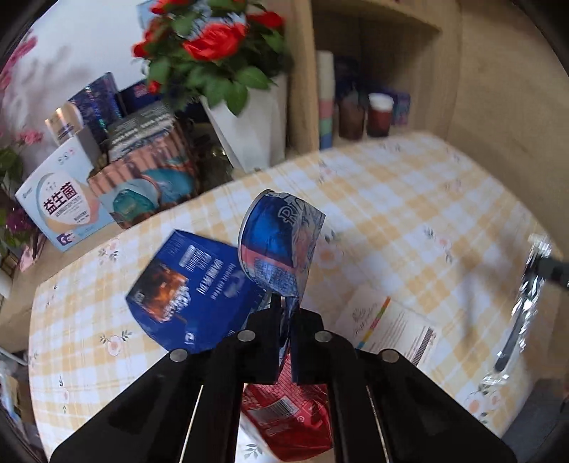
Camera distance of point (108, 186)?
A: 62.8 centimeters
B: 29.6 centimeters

B

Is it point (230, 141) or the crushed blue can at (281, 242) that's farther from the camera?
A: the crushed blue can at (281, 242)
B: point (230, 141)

B

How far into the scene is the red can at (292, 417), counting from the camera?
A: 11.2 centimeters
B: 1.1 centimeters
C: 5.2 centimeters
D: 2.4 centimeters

A

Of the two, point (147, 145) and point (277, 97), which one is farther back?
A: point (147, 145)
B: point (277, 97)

B

